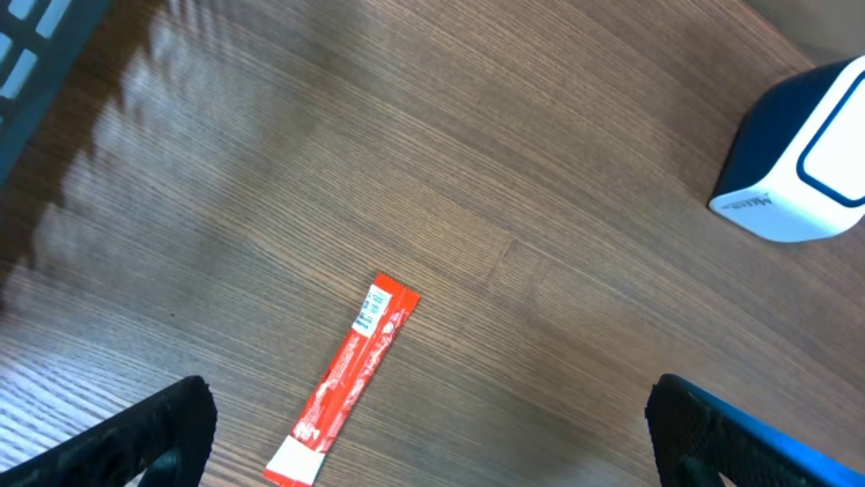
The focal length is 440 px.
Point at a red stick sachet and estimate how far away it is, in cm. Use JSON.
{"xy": [392, 299], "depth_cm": 31.5}
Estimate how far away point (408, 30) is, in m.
0.318
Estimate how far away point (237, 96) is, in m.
0.292
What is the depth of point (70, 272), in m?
0.272
